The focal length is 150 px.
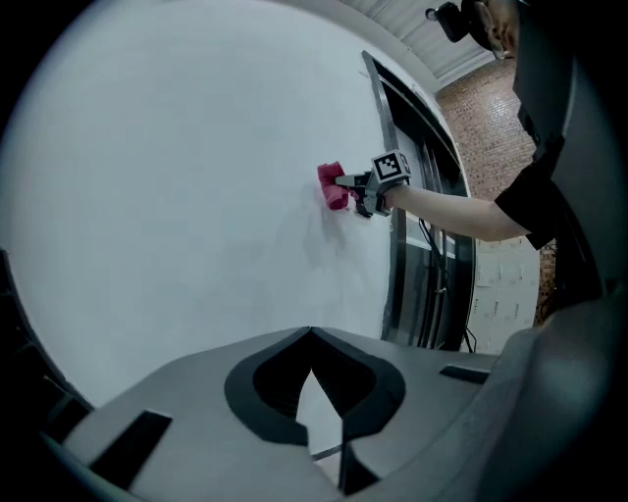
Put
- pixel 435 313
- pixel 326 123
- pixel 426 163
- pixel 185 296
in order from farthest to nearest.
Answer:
pixel 426 163, pixel 435 313, pixel 326 123, pixel 185 296

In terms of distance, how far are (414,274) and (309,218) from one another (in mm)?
954

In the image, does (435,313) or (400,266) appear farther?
(435,313)

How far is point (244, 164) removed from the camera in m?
0.35

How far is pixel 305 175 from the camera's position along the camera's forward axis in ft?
1.38

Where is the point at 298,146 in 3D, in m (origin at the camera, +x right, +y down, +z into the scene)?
(-0.043, -0.316, 0.416)

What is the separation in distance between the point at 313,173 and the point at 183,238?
0.40 m

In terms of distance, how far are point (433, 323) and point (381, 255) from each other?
1.09 metres

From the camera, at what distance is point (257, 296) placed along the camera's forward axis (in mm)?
345

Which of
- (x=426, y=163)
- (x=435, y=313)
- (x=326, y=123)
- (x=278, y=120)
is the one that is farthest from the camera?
(x=426, y=163)

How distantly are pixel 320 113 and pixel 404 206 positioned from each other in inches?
19.23

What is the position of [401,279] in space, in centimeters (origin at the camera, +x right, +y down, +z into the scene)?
(35.6, 13.5, 52.8)

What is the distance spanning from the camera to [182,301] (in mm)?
267

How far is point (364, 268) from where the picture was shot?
1.611 feet

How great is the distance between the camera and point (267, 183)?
37.2cm

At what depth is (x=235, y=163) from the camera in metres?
0.34

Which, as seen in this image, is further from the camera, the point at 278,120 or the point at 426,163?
the point at 426,163

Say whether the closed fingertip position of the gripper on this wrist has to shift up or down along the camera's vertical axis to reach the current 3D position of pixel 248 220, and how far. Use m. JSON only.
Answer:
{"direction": "up", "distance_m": 0.118}

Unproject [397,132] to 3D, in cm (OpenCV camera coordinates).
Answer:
(77.5, -102.9, 103.5)

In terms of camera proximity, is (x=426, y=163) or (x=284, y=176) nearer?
(x=284, y=176)

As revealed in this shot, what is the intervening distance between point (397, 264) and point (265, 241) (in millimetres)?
485

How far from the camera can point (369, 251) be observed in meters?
0.51

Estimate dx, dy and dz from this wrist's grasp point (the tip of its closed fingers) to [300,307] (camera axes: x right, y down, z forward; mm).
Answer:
(-40, 116, 278)

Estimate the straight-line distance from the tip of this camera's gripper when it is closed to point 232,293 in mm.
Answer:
296

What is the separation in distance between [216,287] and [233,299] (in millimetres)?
48

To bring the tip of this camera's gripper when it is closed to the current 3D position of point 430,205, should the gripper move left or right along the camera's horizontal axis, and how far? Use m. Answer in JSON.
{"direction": "right", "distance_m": 0.252}

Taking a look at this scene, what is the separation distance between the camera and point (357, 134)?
0.54 metres
